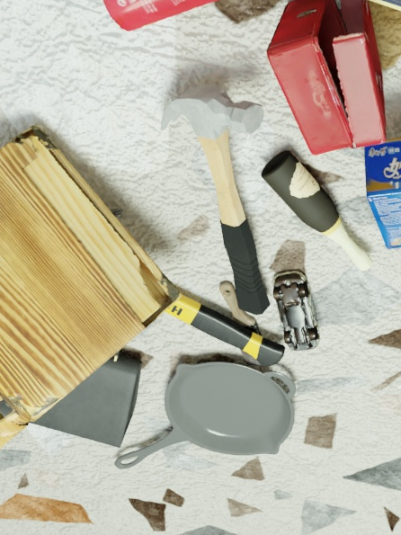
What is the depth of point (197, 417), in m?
1.23
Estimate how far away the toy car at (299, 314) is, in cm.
110.1
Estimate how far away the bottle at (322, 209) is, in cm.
100.8
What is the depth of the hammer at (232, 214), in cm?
100.0
